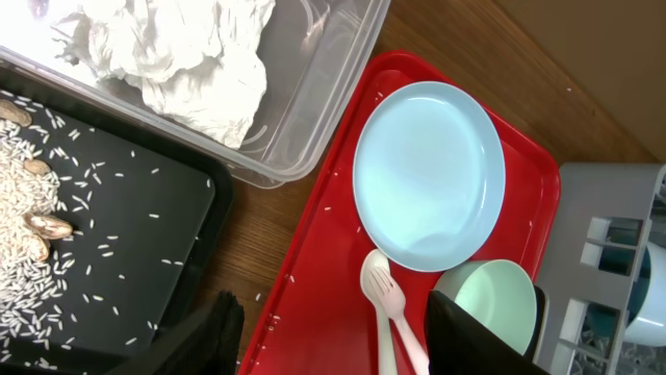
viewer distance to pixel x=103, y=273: 23.9 cm
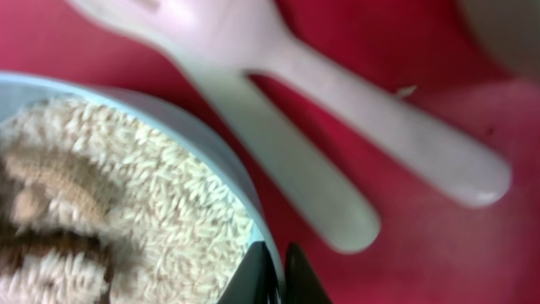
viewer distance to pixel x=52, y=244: 10.2 cm
